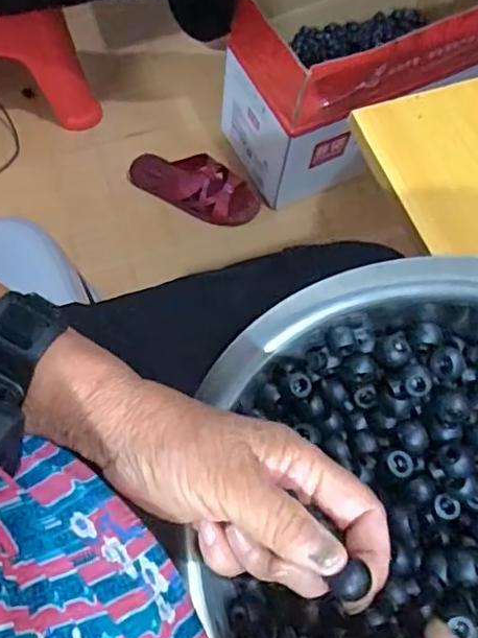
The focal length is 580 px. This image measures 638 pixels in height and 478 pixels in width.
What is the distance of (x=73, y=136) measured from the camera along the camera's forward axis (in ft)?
3.368

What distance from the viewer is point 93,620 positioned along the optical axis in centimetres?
21.7

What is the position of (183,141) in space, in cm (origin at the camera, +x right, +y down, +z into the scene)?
(-11.1, -34.0, 107.9)

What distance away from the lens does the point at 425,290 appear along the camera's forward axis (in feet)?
1.067

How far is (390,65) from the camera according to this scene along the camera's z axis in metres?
0.798

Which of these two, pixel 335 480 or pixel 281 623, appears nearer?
pixel 335 480

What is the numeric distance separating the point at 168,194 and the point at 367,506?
0.760 meters

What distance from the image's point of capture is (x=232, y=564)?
28.8 centimetres

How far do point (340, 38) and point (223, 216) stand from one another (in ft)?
1.116

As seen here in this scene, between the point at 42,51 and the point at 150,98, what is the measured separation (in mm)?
271

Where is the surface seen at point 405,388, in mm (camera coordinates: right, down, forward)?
(88, 36, 343)

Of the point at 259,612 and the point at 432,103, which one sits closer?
the point at 259,612

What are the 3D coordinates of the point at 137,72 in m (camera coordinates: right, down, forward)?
(-0.199, -0.477, 1.070)

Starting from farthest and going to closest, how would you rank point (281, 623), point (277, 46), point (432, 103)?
point (277, 46)
point (432, 103)
point (281, 623)

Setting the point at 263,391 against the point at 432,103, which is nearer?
the point at 263,391

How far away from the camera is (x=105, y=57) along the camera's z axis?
1.079 m

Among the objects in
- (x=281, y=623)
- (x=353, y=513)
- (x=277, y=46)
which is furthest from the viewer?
(x=277, y=46)

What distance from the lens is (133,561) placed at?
26.6 cm

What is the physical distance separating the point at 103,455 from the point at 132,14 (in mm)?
985

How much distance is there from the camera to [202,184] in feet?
3.112

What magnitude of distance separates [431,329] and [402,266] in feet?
0.142

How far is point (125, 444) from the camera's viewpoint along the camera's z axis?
0.266 metres

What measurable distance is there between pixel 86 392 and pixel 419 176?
0.288 m
